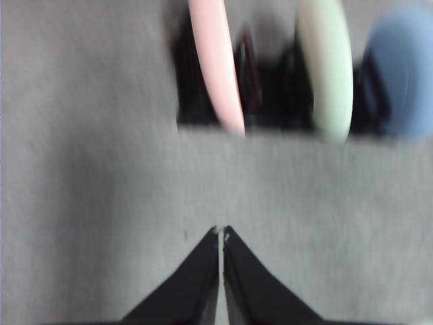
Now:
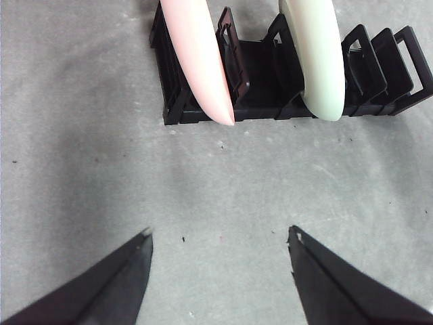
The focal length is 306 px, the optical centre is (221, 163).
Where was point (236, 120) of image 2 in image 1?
[245, 128]
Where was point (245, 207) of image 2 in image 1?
[248, 212]
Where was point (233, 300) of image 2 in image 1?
hidden
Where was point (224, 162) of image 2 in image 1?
[231, 167]
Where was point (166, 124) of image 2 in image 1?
[178, 126]
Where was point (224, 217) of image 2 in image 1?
[228, 219]
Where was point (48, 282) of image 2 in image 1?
[55, 267]
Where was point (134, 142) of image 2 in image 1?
[147, 140]
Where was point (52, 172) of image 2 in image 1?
[67, 163]
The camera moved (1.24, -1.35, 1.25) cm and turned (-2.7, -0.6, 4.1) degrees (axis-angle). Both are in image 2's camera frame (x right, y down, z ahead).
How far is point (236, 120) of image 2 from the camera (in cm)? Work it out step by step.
In image 1: (245, 128)
Lens distortion: small
Corrected for the turn = (245, 128) rotated by (2.7, 0.6, -4.1) degrees = (245, 112)
Shift in x = 245 - 236 = 9 px, too small to triangulate
Depth: about 40.1 cm
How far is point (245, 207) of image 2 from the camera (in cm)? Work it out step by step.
In image 1: (248, 212)
Lens distortion: small
Corrected for the turn = (248, 212) rotated by (2.7, 0.6, -4.1) degrees = (254, 195)
Shift in y = 195 - 207 = -12 px
Pixels from centre = 195 - 163 = 32 px
Depth = (focal length * move down - pixels from centre * move ahead) / shift = (306 * (-1.35) - 32 * 1.25) / (-12) = (-413.1 - 40) / (-12) = -453.1 / (-12) = 37.8 cm
